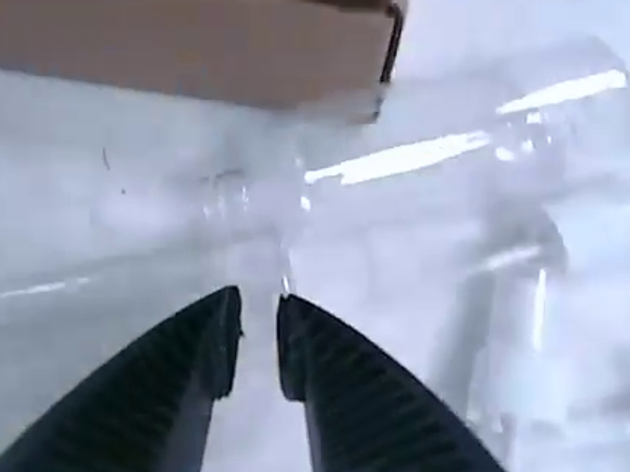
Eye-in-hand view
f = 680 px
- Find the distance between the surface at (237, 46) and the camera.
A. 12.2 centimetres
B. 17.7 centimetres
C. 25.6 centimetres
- B
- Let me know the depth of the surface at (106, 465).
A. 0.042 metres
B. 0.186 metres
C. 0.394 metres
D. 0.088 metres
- D
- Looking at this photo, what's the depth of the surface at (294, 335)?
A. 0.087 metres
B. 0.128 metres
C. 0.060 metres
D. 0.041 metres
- B
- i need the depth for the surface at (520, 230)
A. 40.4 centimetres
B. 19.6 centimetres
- B
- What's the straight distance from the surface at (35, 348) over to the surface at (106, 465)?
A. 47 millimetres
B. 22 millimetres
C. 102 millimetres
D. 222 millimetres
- C
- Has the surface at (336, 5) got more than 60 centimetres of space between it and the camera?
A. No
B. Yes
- A
